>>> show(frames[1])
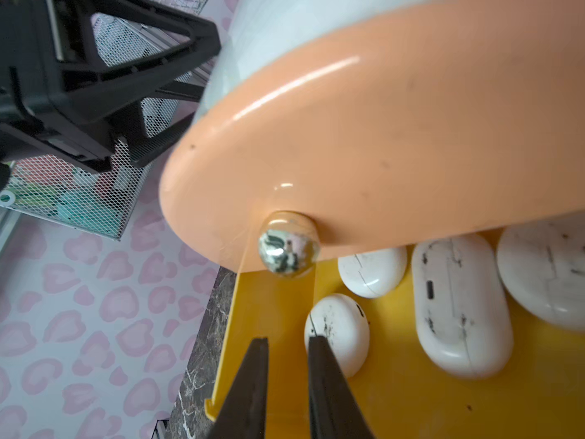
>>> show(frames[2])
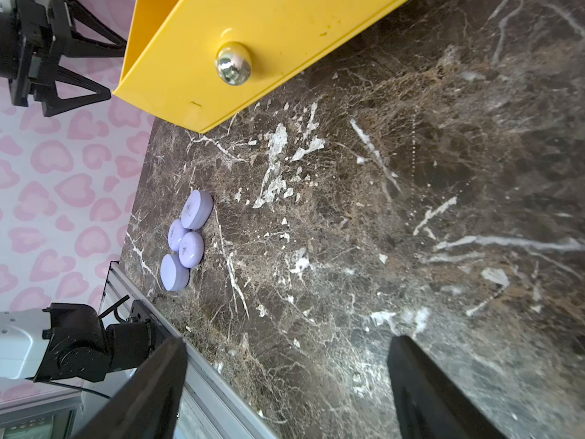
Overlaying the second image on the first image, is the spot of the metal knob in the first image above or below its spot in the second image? Below.
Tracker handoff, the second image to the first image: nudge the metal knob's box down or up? Down.
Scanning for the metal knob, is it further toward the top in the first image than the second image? No.
